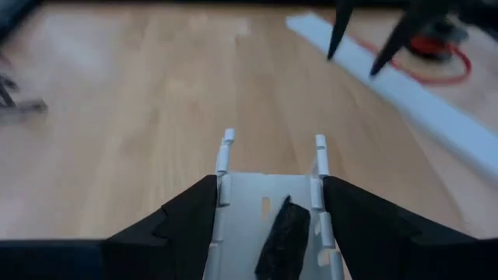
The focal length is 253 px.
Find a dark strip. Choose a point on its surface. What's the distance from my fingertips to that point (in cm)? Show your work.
Where the fingertips would meet: pixel (274, 186), depth ≈ 11.0 cm
Dark strip: pixel (282, 234), depth ≈ 9.6 cm
Ahead = object depth - fingertip depth = 9.6 - 11.0 = -1.4 cm
Right of the fingertips ≈ 0.2 cm
Down from the fingertips ≈ 1.6 cm
Total distance = √(ahead² + right² + down²) = √((-1.4)² + 0.2² + 1.6²) = 2.1 cm
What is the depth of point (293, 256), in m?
0.09
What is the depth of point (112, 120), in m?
0.24
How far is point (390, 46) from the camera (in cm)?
20.8
